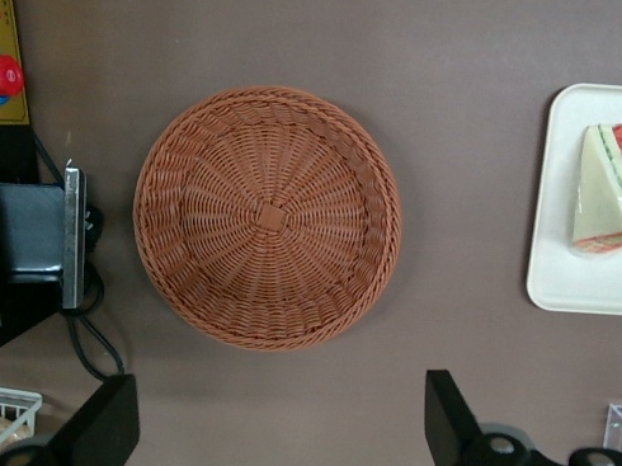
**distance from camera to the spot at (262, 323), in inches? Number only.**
23.4

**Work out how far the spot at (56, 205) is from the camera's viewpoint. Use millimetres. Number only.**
563

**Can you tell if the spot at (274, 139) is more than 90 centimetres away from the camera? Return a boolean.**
false

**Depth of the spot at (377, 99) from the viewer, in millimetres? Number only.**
551

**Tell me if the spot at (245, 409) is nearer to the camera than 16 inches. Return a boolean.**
false

